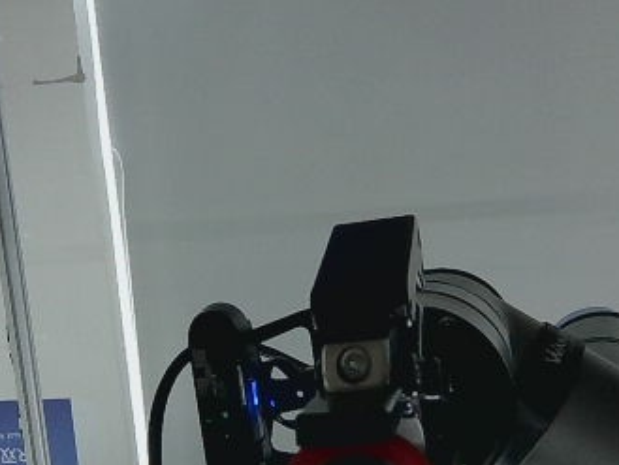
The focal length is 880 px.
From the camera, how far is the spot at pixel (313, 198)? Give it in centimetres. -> Approximately 253.2 centimetres.
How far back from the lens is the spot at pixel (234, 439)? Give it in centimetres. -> Approximately 35.2 centimetres.
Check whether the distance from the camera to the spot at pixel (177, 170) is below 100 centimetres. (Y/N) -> N.
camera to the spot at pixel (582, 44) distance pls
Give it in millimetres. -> Approximately 2402 millimetres.
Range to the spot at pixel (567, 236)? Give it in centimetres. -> Approximately 247.5 centimetres.
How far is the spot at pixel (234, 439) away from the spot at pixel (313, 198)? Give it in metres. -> Approximately 2.188 metres.
